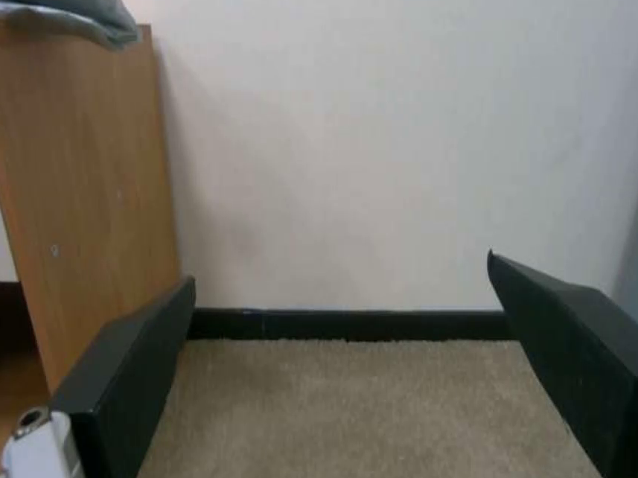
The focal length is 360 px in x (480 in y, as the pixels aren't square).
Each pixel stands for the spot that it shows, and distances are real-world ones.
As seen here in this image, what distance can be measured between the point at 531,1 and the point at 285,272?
53.1 cm

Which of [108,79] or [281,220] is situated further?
[281,220]

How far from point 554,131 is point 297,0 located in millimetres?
464

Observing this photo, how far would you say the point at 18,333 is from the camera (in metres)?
0.62

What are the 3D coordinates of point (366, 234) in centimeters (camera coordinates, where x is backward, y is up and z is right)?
(-67.6, 0.7, 9.0)

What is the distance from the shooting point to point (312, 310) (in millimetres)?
724

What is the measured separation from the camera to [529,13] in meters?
0.56

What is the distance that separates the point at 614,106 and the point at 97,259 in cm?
80.5

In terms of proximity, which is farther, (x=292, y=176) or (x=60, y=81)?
(x=292, y=176)

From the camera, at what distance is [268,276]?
0.70 metres

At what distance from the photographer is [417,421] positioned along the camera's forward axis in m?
0.60

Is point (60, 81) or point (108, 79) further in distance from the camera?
point (108, 79)

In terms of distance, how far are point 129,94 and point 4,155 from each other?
212 mm

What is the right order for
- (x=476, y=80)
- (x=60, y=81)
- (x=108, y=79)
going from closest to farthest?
(x=60, y=81)
(x=108, y=79)
(x=476, y=80)

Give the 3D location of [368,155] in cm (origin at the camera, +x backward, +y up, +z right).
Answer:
(-63.1, 10.9, 8.8)

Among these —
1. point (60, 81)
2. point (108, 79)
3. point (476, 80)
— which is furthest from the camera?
point (476, 80)

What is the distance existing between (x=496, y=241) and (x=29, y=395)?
31.54 inches

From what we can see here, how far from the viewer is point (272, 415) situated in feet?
2.00

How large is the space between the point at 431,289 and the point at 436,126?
0.24 metres

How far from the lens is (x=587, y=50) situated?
1.908 ft

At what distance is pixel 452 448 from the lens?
0.57 m

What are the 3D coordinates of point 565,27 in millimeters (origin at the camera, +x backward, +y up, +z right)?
(-571, 252, 391)

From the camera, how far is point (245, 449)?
1.838 feet
